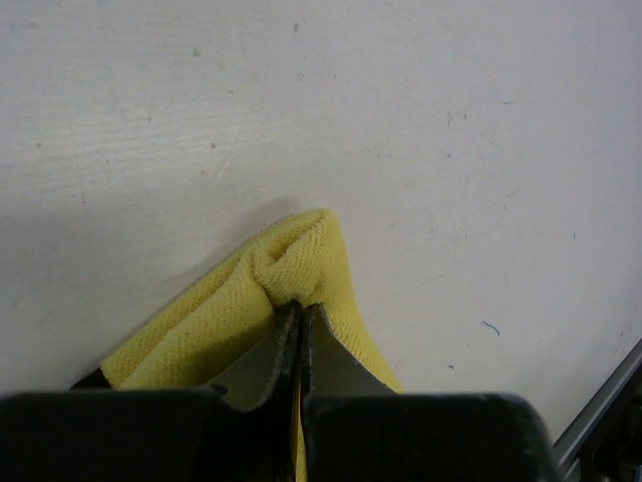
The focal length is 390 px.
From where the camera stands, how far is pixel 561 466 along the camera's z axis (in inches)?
12.52

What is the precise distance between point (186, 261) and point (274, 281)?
31 millimetres

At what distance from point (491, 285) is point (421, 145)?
106 millimetres

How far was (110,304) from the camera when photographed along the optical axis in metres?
0.120

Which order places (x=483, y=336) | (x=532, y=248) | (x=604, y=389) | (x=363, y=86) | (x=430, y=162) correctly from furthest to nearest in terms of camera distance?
(x=604, y=389), (x=532, y=248), (x=483, y=336), (x=430, y=162), (x=363, y=86)

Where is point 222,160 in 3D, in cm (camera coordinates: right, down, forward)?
(-3.7, -3.0, 13.9)

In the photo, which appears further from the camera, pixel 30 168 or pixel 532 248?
pixel 532 248

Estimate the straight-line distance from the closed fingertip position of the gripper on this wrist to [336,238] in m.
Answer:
0.029

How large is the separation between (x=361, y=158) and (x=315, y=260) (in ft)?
0.202

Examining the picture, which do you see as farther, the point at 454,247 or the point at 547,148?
the point at 547,148

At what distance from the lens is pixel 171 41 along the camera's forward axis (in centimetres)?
12.6

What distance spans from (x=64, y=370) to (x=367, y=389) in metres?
0.094

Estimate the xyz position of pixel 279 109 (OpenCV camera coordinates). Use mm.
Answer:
(-19, -52, 151)

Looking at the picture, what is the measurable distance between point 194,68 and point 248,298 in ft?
0.262

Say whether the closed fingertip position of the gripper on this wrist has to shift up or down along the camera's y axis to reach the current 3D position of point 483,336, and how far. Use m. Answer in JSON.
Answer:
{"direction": "down", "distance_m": 0.034}

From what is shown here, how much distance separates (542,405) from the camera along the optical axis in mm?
302

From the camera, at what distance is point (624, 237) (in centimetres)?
39.5

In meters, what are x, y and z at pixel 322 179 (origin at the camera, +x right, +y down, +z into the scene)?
(-0.002, -0.027, 0.165)

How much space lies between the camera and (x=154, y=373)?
116 millimetres

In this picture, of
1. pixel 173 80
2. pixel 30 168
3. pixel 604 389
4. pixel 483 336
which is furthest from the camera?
pixel 604 389

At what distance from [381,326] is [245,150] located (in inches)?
4.13

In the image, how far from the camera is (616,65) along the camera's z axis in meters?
0.358

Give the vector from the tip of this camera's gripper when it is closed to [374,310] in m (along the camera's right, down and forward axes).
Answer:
(0.031, 0.007, 0.039)

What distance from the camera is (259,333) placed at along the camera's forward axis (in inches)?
5.38

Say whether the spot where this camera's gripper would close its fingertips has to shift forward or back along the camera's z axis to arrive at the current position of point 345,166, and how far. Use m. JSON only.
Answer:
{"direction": "forward", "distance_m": 0.024}

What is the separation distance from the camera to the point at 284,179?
154 mm

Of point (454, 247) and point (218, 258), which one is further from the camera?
point (454, 247)
